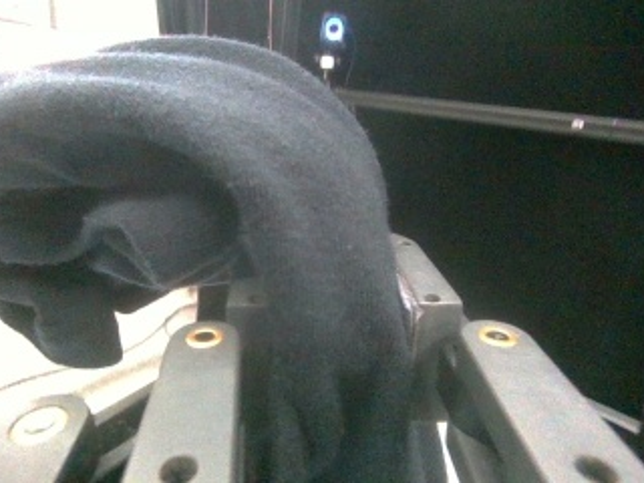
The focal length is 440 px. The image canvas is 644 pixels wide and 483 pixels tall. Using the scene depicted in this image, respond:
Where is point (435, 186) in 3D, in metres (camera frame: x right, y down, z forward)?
(0.321, -0.158, 1.280)

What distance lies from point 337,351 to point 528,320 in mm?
1244

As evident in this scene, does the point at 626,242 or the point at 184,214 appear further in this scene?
the point at 626,242

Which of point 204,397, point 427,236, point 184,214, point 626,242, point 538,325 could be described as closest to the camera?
point 204,397

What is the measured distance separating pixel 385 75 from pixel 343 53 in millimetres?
162

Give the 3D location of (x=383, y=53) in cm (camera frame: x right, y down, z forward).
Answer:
(17.9, -56.0, 131.7)

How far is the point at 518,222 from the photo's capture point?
115.6 centimetres

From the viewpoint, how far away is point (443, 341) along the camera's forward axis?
84 mm

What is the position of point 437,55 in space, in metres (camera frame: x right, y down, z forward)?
(0.312, -0.508, 1.217)

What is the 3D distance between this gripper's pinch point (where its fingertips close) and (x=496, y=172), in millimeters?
1158

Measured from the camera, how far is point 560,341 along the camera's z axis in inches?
45.05

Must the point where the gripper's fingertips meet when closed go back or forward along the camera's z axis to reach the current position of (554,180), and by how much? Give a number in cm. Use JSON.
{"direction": "forward", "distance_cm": 97.1}

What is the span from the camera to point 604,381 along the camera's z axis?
3.617 feet

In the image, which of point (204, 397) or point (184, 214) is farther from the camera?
point (184, 214)

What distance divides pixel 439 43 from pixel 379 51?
0.624ft

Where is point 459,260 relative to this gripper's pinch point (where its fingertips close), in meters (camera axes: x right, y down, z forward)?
(0.387, 0.047, 1.162)

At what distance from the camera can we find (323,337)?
0.076 metres

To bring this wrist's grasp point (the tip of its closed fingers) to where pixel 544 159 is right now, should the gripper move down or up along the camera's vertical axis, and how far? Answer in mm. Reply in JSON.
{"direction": "up", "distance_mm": 203}

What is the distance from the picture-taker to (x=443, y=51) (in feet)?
3.956

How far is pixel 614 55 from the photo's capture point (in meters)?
0.988

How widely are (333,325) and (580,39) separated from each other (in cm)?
119.3

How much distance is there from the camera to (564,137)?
3.469 ft

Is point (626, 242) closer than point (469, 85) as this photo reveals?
Yes

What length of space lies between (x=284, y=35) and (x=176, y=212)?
4.687ft

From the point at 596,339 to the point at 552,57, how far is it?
2.204 feet

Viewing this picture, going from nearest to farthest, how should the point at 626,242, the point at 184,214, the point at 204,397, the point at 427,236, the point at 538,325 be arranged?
1. the point at 204,397
2. the point at 184,214
3. the point at 626,242
4. the point at 538,325
5. the point at 427,236

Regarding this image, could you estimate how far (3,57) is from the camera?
4.524 feet
